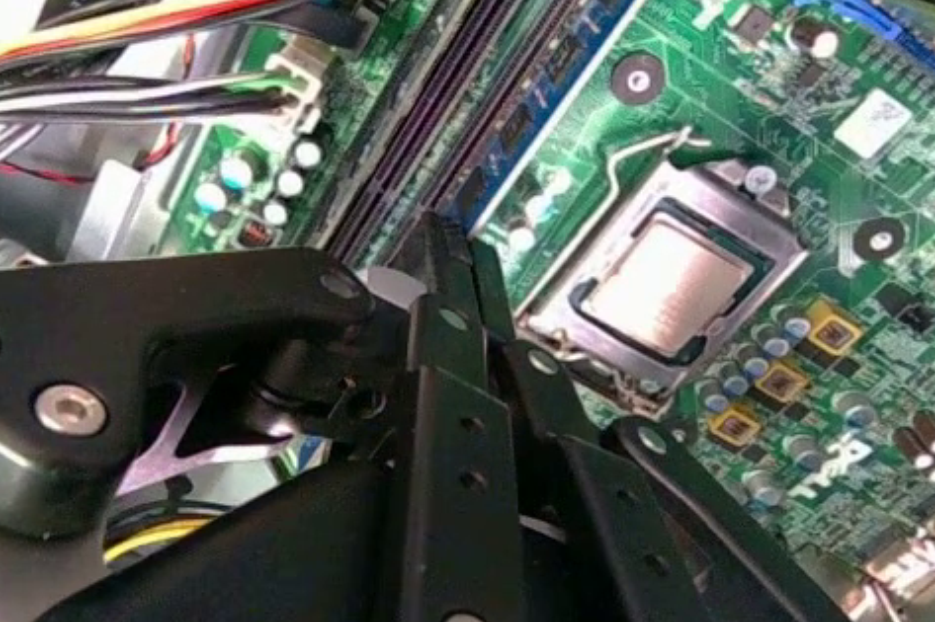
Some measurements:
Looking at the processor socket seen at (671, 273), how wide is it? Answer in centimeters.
5.7 centimetres

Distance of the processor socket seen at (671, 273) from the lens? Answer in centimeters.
19.5 centimetres

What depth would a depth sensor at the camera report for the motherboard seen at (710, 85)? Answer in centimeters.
17.6 centimetres

